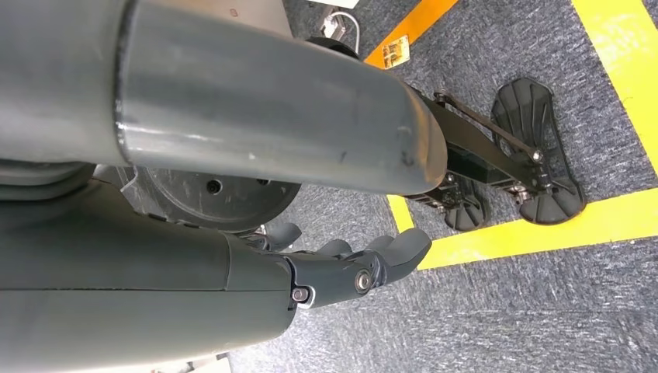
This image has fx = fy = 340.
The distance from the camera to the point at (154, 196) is 22.6 centimeters.
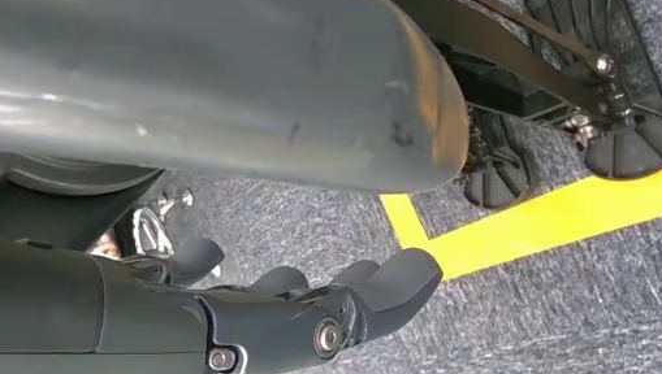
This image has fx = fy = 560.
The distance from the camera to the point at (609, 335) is 71.1 centimeters.
